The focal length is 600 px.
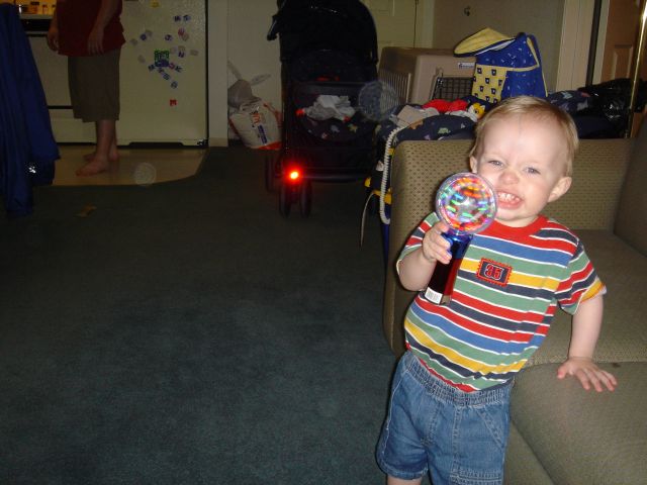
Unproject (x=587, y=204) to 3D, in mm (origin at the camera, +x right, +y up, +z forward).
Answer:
(739, 106, 1681)

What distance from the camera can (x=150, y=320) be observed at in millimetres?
2074

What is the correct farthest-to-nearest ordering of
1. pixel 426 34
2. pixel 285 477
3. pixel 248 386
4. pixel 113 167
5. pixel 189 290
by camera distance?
pixel 426 34 > pixel 113 167 > pixel 189 290 > pixel 248 386 > pixel 285 477

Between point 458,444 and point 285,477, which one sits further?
point 285,477

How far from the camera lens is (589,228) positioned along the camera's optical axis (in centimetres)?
172

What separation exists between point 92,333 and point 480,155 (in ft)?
4.89

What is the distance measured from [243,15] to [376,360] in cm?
426

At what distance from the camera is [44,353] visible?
6.04 feet

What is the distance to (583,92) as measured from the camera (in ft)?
6.51

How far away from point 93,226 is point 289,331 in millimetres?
1504

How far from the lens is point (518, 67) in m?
1.94

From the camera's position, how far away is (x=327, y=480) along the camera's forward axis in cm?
134

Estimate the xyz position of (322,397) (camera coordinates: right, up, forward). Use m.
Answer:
(0.00, -0.43, 1.65)

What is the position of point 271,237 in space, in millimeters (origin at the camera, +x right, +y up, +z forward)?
(-254, 22, 2934)

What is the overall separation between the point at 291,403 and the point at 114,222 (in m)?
1.87

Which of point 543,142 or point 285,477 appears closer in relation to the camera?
point 543,142

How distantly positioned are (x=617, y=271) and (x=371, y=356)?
2.49 ft

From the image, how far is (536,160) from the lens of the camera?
912 mm

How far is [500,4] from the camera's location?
3.72 meters

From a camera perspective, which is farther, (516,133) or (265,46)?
(265,46)

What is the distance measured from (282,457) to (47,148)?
6.62ft

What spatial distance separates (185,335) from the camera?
198 centimetres

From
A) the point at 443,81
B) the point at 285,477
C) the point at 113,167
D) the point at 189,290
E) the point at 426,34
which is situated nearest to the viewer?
the point at 285,477
